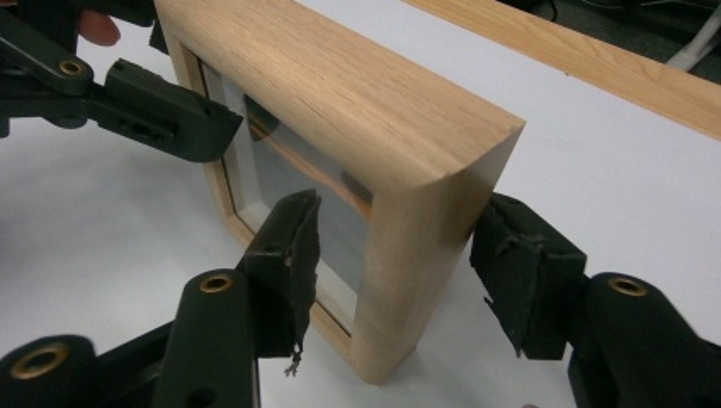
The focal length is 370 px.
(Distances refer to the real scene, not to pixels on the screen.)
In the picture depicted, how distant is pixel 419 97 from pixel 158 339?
6.5 cm

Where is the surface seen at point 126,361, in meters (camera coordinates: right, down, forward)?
(-0.039, 0.027, 0.062)

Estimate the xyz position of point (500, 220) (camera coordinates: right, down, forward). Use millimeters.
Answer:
(32, 4, 85)

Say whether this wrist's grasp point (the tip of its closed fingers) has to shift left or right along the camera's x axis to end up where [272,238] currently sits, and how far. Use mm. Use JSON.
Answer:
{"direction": "left", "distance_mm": 26}

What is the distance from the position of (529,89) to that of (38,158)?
342 millimetres

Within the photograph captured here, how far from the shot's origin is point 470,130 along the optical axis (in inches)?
2.64

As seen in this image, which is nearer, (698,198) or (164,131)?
(164,131)

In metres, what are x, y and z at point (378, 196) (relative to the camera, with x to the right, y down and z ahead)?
(0.003, -0.001, 0.067)

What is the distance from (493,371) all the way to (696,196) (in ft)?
0.520

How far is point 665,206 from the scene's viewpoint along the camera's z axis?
0.662 ft

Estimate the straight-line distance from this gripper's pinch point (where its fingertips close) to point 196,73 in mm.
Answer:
79

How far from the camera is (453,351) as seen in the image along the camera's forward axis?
162 millimetres

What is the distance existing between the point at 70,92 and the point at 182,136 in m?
0.031

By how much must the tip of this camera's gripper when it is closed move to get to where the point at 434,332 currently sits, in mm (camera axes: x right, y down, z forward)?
(25, 52, 55)

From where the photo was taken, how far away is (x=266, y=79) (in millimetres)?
78

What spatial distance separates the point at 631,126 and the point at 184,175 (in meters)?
0.290

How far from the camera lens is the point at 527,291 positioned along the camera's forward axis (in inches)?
2.93

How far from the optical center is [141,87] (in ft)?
0.356

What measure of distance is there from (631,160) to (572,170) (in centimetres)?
3.9

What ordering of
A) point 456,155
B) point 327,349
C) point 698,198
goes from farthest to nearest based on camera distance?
point 698,198 > point 327,349 > point 456,155

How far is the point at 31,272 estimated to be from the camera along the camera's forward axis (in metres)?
0.195

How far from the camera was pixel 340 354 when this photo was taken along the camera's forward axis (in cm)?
16.1

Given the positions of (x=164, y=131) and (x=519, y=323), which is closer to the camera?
(x=519, y=323)

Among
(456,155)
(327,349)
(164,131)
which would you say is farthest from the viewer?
(327,349)

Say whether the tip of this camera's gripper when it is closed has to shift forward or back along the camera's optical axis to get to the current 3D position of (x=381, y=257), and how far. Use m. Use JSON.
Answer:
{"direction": "back", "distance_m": 0.038}

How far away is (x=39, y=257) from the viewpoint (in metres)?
0.200
